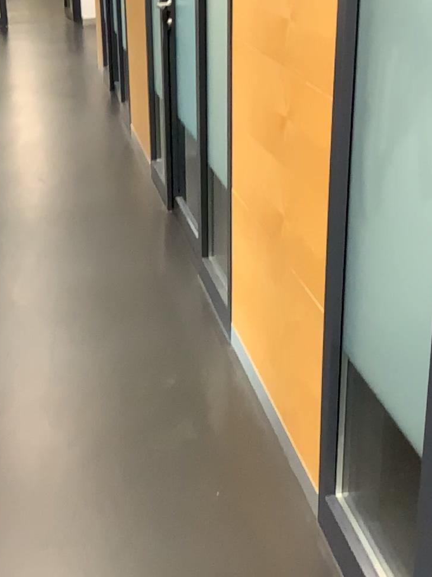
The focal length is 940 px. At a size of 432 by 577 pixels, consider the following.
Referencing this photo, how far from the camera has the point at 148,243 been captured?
4.28 meters

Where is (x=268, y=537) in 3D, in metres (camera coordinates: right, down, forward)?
(0.13, 0.61, 2.36)

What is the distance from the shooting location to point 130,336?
3401 mm

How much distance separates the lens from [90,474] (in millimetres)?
2597

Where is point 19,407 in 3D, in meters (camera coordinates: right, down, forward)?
(-0.61, 0.37, 2.93)

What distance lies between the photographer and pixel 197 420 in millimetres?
2855

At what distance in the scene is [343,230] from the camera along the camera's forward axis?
2.21 meters

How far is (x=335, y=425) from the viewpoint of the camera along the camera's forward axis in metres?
2.44

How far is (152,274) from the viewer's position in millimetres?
3950

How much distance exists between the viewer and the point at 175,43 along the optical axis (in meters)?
4.26

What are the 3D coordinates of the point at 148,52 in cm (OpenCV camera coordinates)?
(-34, -120, 478)

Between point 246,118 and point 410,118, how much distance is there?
116 centimetres

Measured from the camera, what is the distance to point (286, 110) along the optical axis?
7.84 feet

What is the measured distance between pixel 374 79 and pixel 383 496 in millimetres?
972
